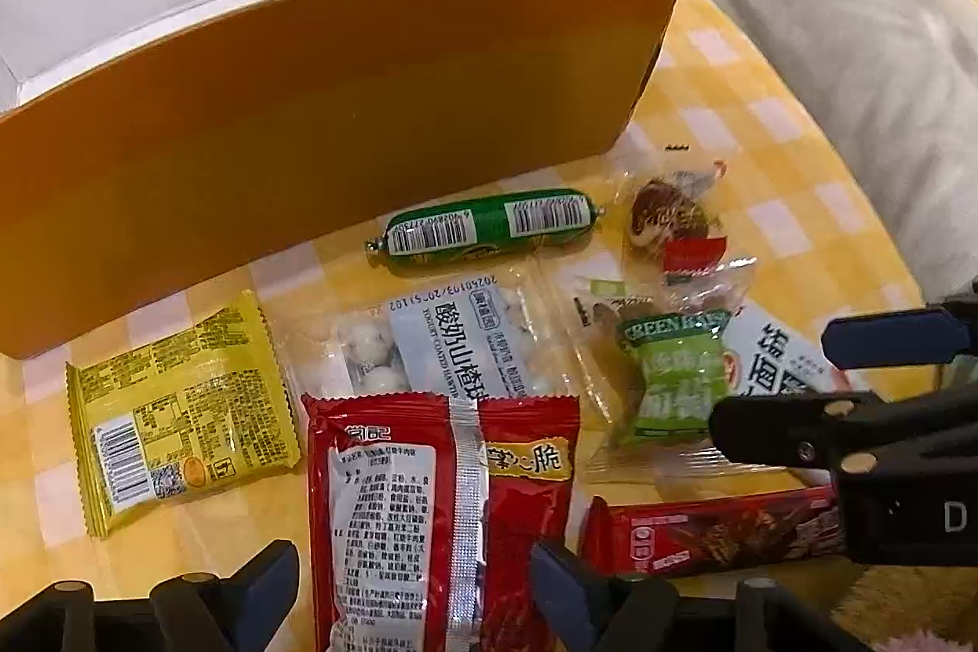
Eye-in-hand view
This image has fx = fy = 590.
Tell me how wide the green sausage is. Roughly 21 mm.
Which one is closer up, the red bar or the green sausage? The red bar.
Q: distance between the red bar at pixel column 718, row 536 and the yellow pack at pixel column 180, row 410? Roughly 192 mm.
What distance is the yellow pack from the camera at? Roughly 196 mm.
